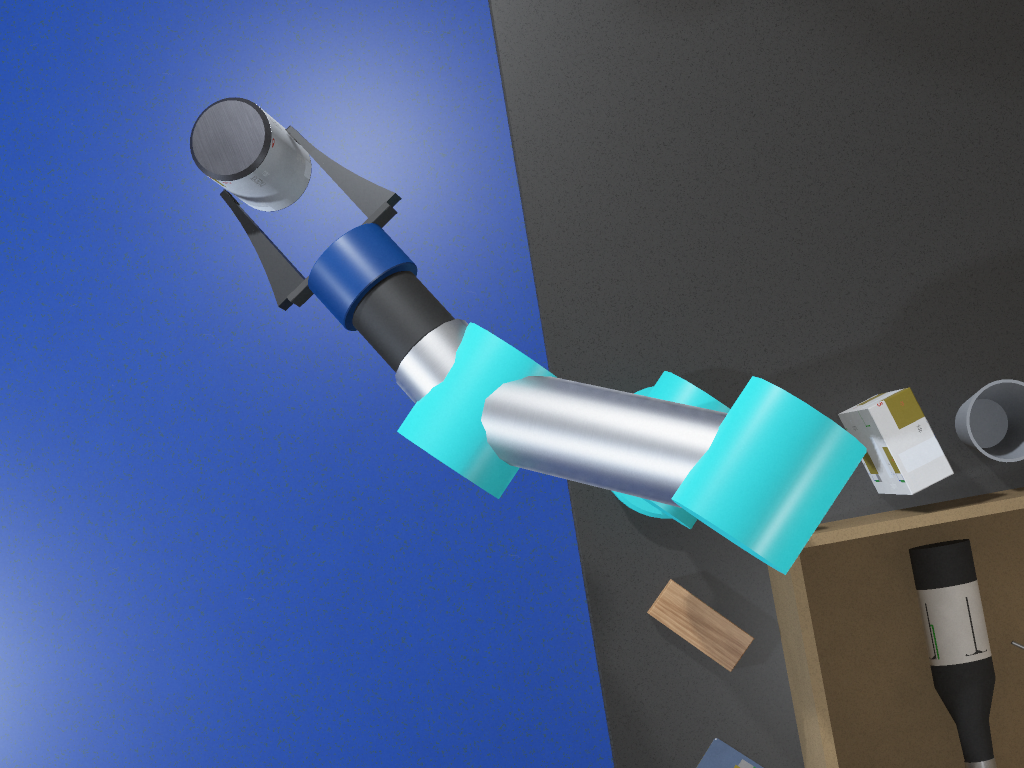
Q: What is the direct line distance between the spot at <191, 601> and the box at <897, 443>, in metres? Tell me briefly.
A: Estimated: 1.39 m.
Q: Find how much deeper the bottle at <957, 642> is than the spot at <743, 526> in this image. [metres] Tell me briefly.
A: About 0.53 m further away.
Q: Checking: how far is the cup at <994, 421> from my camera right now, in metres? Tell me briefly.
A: 2.07 m or so.
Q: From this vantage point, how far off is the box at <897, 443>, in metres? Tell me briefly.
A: 1.90 m.
